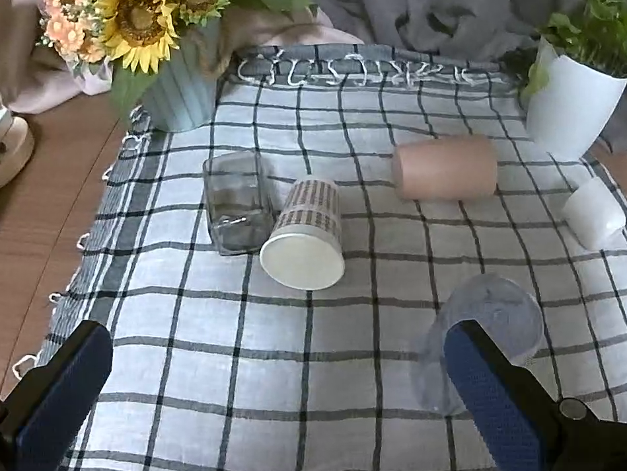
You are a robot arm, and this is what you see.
How broad is the patterned paper cup at (302, 250)?
6.1 centimeters.
The patterned paper cup at (302, 250), length end to end?
10.1 centimeters.
What distance separates the white cup at (592, 211) from the camera?
35.0 centimeters.
Using depth, how far is the patterned paper cup at (302, 250) from the green plant at (600, 38)?
48.4 centimeters.
